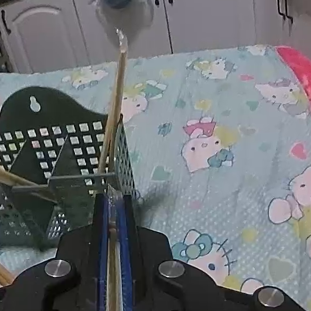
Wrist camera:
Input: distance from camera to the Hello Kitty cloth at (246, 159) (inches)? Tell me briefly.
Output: The camera is separated from the Hello Kitty cloth at (246, 159) by 16.0 in.
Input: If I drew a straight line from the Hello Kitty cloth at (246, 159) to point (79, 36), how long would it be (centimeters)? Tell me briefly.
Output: Measured in 3D, the distance from the Hello Kitty cloth at (246, 159) to point (79, 36) is 127.3 cm.
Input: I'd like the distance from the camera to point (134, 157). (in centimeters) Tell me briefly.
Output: Measured from the camera, point (134, 157) is 44.5 cm away.
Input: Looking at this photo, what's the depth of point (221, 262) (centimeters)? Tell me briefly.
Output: The estimated depth of point (221, 262) from the camera is 30.1 cm.
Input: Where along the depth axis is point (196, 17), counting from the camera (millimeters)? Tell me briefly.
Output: From the lens, point (196, 17) is about 1358 mm away.
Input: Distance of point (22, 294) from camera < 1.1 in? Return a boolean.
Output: false
